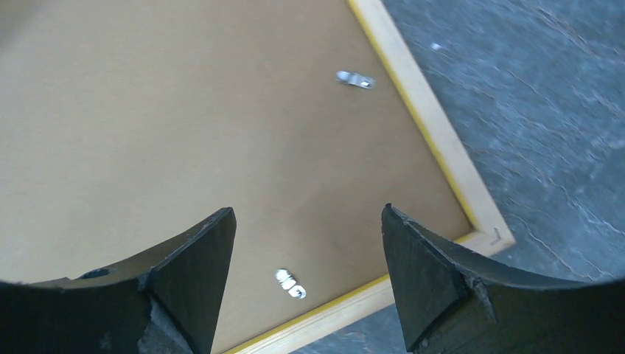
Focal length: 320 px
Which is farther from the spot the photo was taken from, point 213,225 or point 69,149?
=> point 69,149
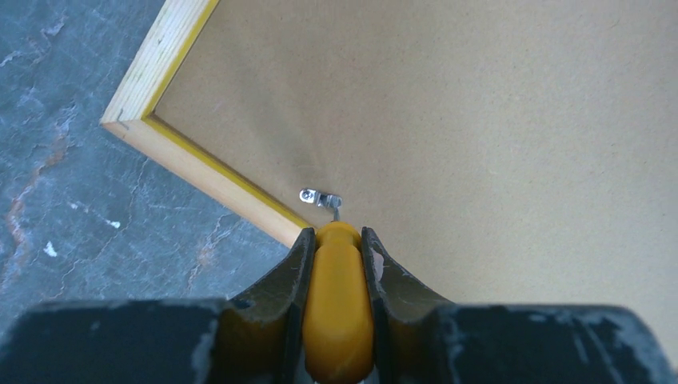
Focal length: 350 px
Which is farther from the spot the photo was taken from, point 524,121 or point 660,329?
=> point 660,329
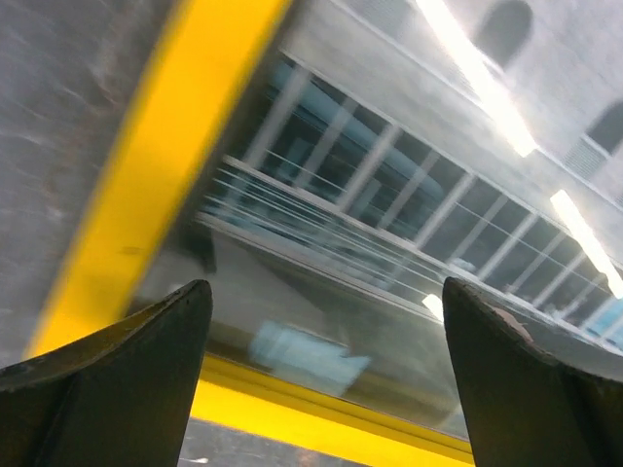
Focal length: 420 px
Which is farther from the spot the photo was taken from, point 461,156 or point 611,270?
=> point 611,270
